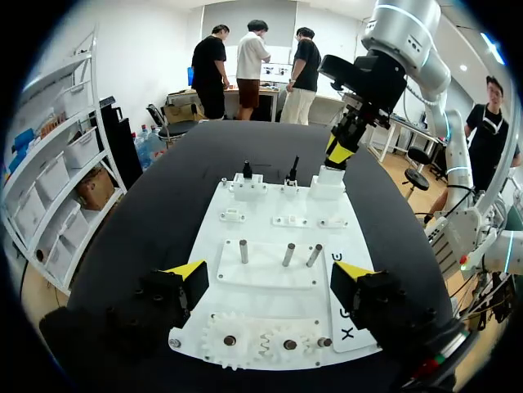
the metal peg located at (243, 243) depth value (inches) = 6.9
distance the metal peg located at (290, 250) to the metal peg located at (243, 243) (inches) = 2.0
